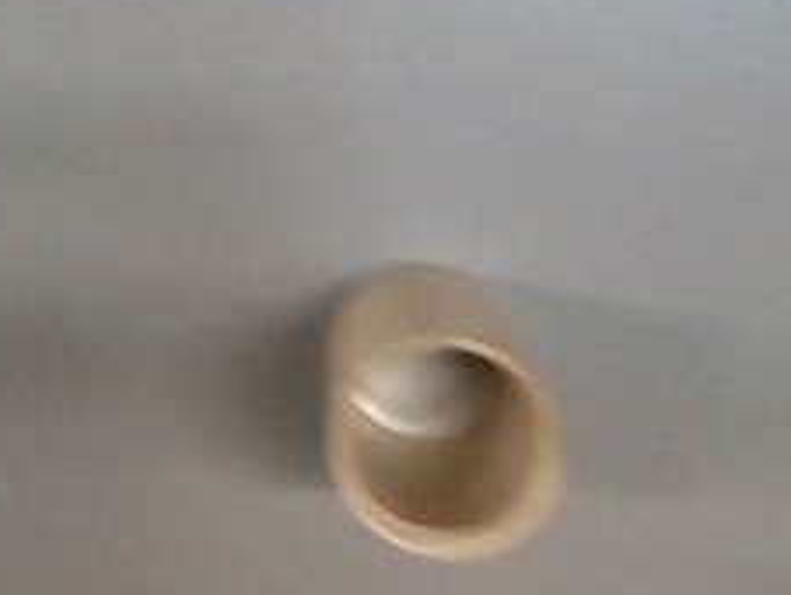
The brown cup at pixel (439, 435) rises 12 centimetres from the work surface.
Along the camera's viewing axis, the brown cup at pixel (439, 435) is 58 centimetres out.
